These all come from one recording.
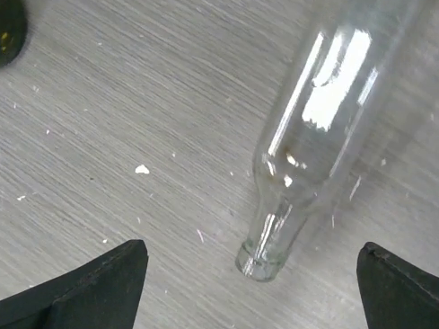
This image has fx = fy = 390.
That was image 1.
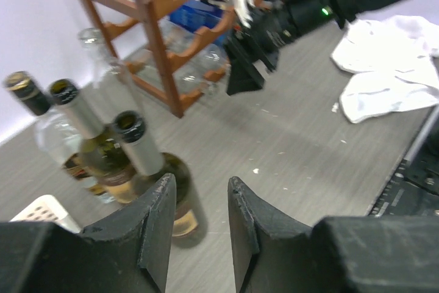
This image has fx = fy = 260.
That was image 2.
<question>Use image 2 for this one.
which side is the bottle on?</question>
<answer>left</answer>
